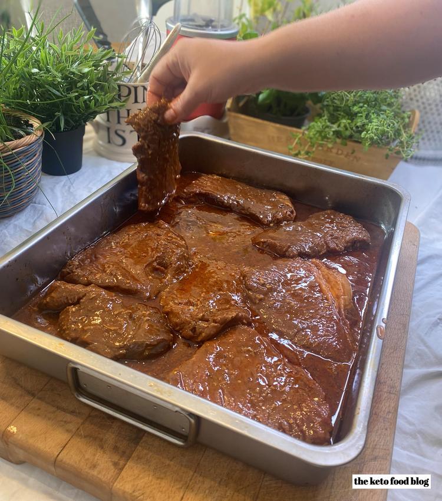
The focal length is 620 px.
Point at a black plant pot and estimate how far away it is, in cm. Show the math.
Position in the image: (285, 119)
Edges: (256, 116), (305, 119)
Size in pixels = sqrt((305 - 256)^2 + (119 - 116)^2) = 49 px
Real size ≈ 8.8 cm
Distance = focal length * real size / size in pixels = 620 * 8.8 / 49 = 111.3 cm
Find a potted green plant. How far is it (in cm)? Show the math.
Position in the image: (60, 88)
Edges: (42, 23), (76, 170)
Size in pixels = sqrt((76 - 42)^2 + (170 - 23)^2) = 151 px
Real size ≈ 21.7 cm
Distance = focal length * real size / size in pixels = 620 * 21.7 / 151 = 89.1 cm
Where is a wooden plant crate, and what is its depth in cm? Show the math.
Position in the image: (322, 154)
Edges: (228, 126), (396, 163)
Size in pixels = sqrt((396 - 228)^2 + (163 - 126)^2) = 172 px
Real size ≈ 29.1 cm
Distance = focal length * real size / size in pixels = 620 * 29.1 / 172 = 104.9 cm
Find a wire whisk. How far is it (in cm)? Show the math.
Position in the image: (139, 47)
Edges: (128, 82), (149, 19)
Size in pixels = sqrt((149 - 128)^2 + (82 - 19)^2) = 66 px
Real size ≈ 11.5 cm
Distance = focal length * real size / size in pixels = 620 * 11.5 / 66 = 108.0 cm
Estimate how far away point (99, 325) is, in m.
0.714
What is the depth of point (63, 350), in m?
0.633
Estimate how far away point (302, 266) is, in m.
0.805
